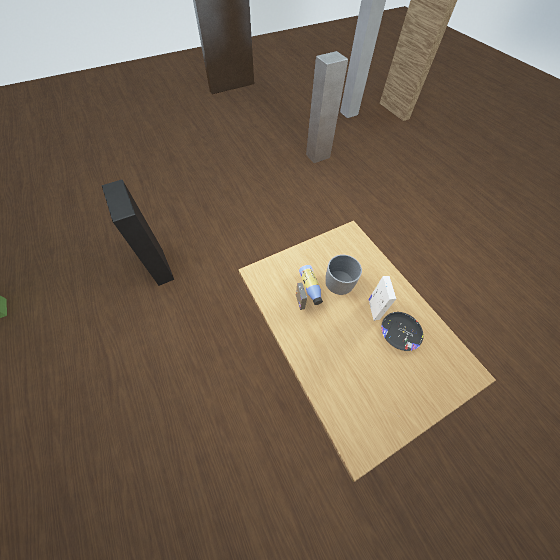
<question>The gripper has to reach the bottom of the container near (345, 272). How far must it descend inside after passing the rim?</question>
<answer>0.09 metres.</answer>
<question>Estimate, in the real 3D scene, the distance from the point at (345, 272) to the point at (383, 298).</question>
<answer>0.21 metres.</answer>
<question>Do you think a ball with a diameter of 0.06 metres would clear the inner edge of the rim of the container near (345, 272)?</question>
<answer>Yep.</answer>
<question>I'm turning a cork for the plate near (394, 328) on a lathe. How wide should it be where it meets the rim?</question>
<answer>0.12 metres.</answer>
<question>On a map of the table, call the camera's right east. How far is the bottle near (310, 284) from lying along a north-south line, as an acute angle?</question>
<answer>17 deg.</answer>
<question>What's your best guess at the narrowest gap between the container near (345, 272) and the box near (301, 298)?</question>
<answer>0.09 metres.</answer>
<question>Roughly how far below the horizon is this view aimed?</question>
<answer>59 deg.</answer>
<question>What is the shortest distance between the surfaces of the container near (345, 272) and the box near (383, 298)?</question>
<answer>0.06 metres.</answer>
